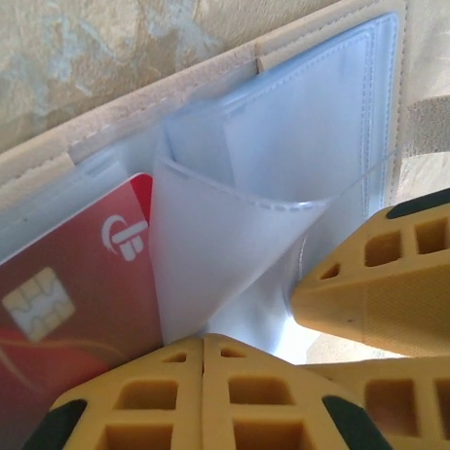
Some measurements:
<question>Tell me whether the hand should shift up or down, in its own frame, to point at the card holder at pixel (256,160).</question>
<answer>Move the gripper up.</answer>
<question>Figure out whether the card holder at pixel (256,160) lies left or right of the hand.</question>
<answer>Right, no doubt.</answer>
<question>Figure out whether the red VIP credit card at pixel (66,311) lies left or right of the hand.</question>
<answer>Left, no doubt.</answer>
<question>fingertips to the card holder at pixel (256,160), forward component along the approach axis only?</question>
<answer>About 0.012 meters, forward only.</answer>
